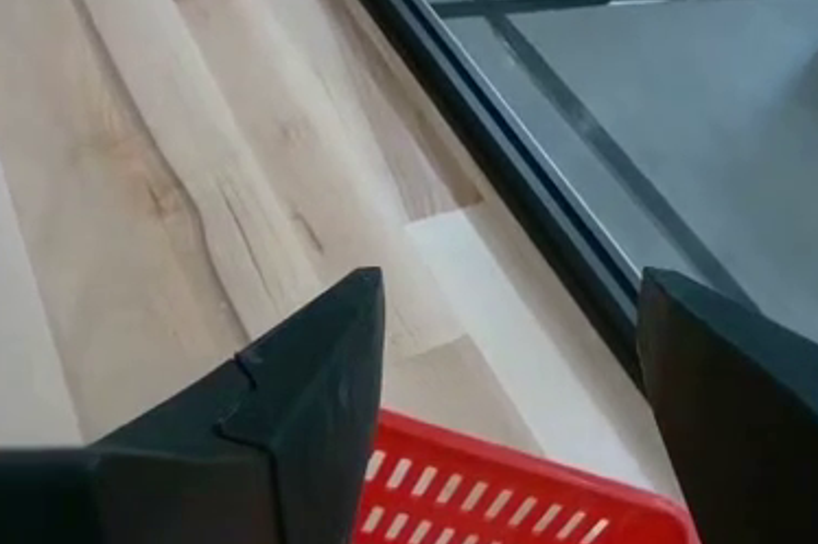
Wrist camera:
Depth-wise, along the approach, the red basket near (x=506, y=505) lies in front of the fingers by 2.0 in.
